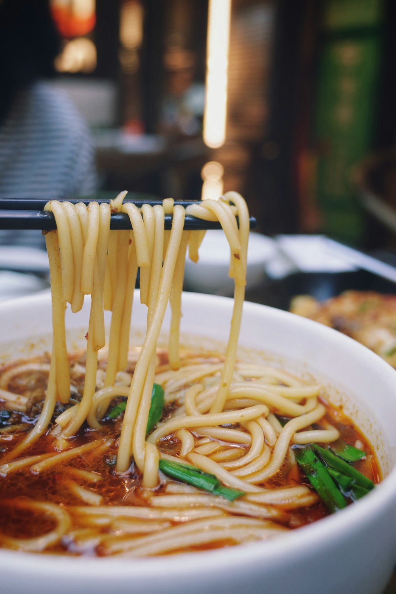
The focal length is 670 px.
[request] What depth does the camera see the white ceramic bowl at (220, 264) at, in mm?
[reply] 720 millimetres.
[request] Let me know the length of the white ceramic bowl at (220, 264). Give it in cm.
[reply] 10.5 centimetres.
